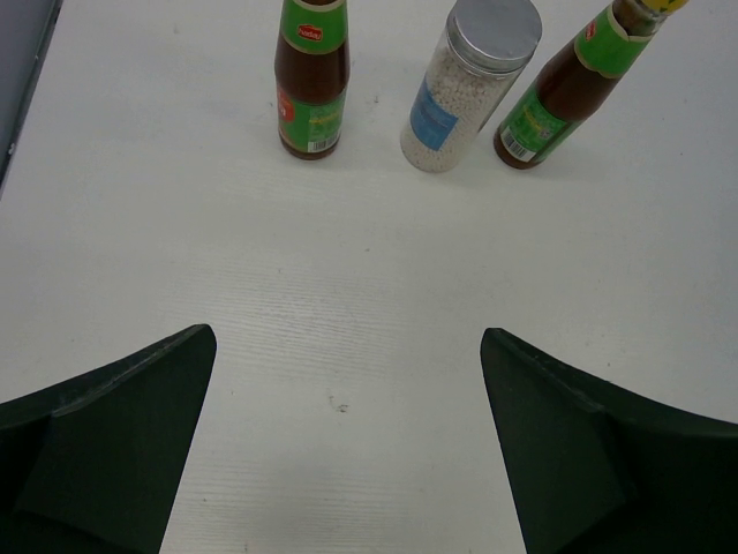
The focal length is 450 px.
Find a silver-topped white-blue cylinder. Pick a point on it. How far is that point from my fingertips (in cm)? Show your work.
Where the fingertips would meet: pixel (346, 336), depth ≈ 14.9 cm
Silver-topped white-blue cylinder: pixel (467, 87), depth ≈ 28.8 cm
Ahead = object depth - fingertip depth = 28.8 - 14.9 = 13.9 cm
Right of the fingertips ≈ 7.3 cm
Down from the fingertips ≈ -14.4 cm
Distance = √(ahead² + right² + down²) = √(13.9² + 7.3² + (-14.4)²) = 21.3 cm
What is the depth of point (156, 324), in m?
0.339
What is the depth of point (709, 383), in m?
0.391
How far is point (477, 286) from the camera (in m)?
0.382
